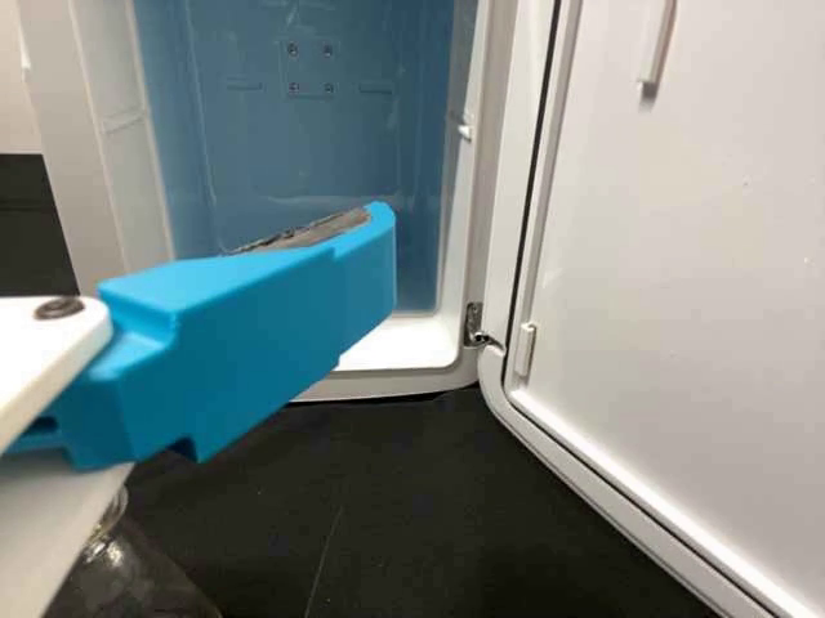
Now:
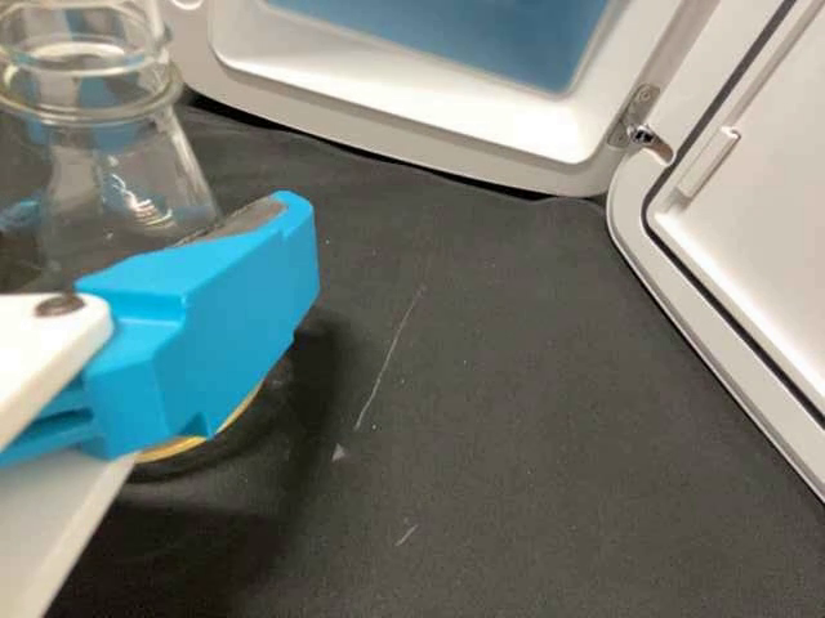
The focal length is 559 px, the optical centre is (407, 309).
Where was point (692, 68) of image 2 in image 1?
[492, 289]
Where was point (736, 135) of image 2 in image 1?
[533, 328]
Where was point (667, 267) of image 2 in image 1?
[532, 428]
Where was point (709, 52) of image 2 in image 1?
[496, 277]
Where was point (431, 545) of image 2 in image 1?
out of view
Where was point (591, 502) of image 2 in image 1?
out of view
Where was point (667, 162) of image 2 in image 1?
[503, 353]
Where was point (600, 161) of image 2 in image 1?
[465, 358]
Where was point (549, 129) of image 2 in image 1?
[427, 342]
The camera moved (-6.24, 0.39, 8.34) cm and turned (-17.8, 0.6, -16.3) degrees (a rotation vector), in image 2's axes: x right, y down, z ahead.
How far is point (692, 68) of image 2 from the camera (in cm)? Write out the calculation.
Same point in image 1: (492, 289)
Lens distortion: small
With the camera's turn undone = (492, 289) rotated by (17.8, -0.6, 16.3) degrees = (518, 136)
Parallax in x = 518 − 692 = -174 px
Pixels from centre = 518 − 407 = 111 px
Depth = (focal length × move right − pixels from centre × move ahead) ÷ parallax = (559 × (-6.24) − 111 × 8.34) ÷ (-174) = (-3488.16 − 925.74) ÷ (-174) = -4413.9 ÷ (-174) = 25.4 cm
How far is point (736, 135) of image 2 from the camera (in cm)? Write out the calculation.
Same point in image 1: (533, 328)
Lens distortion: small
With the camera's turn undone = (533, 328) rotated by (17.8, -0.6, 16.3) degrees = (545, 188)
Parallax in x = 545 − 736 = -191 px
Pixels from centre = 545 − 407 = 138 px
Depth = (focal length × move right − pixels from centre × move ahead) ÷ parallax = (559 × (-6.24) − 138 × 8.34) ÷ (-191) = (-3488.16 − 1150.92) ÷ (-191) = -4639.08 ÷ (-191) = 24.3 cm
